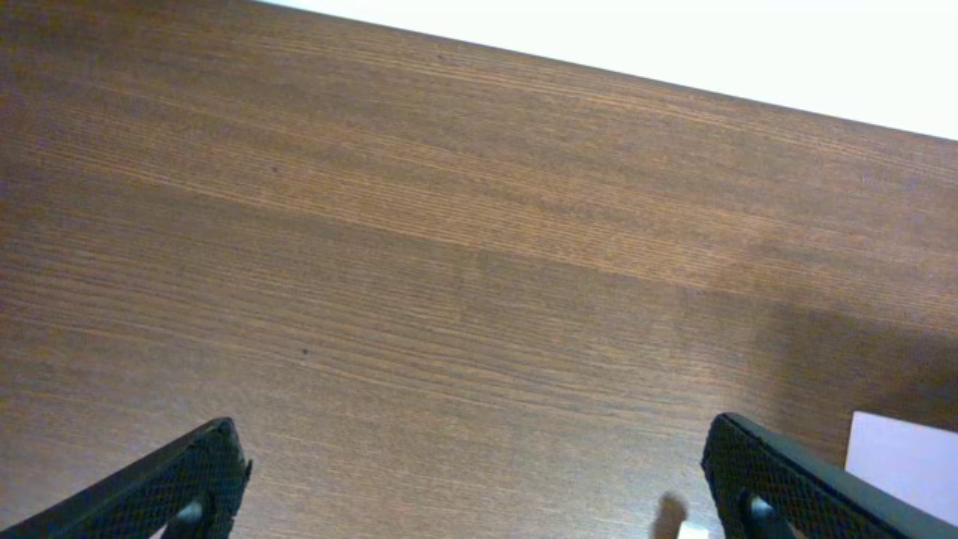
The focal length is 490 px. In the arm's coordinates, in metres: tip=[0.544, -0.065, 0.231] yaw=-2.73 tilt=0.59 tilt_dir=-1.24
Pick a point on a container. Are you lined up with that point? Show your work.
Container: pixel (903, 443)
Going straight down, the gripper lands at: (459, 366)
Error right in the image ~ 0.276 m
Error up in the image ~ -0.042 m
Image right, in the arm's axes = (cos(yaw), sin(yaw)) = (cos(-2.73), sin(-2.73)) = (-0.916, -0.400)
Image up, in the arm's axes = (-sin(yaw), cos(yaw)) = (0.400, -0.916)
Move = error right * image right + error up * image up = 0.276 * (-0.916, -0.400) + (-0.042) * (0.400, -0.916) = (-0.270, -0.072) m
New position = tip + move = (0.544, -0.065) + (-0.270, -0.072) = (0.274, -0.137) m
Length of the move = sqrt((-0.270)**2 + (-0.072)**2) = 0.279 m
Lined up (within 0.02 m)? 0.279 >= 0.02, so no
